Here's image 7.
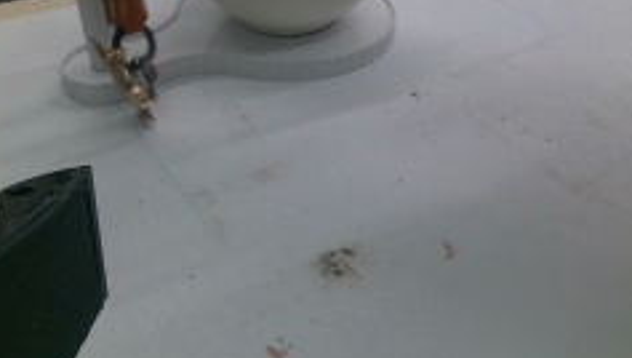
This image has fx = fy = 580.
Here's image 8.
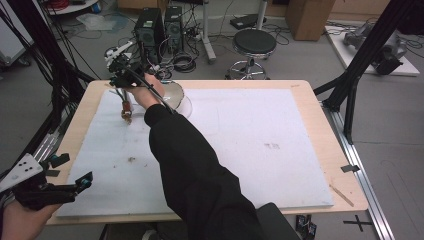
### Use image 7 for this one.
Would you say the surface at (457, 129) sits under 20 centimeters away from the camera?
No.

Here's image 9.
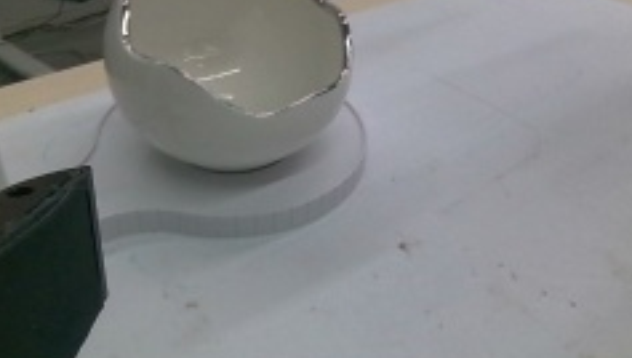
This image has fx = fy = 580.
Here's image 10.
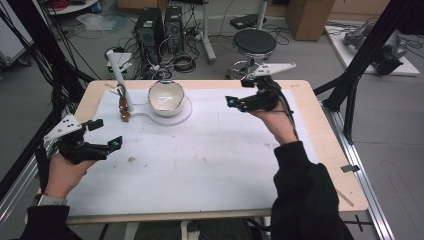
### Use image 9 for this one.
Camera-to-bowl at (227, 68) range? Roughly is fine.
36 centimeters.

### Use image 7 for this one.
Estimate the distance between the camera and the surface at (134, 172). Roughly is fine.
32 centimeters.

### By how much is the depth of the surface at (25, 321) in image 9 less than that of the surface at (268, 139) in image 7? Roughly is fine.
28 centimeters.

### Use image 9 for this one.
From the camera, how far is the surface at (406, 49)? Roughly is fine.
51 centimeters.

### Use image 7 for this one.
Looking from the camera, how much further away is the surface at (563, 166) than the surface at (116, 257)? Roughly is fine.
6 centimeters.

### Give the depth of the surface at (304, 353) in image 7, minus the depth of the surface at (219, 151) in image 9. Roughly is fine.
-6 centimeters.

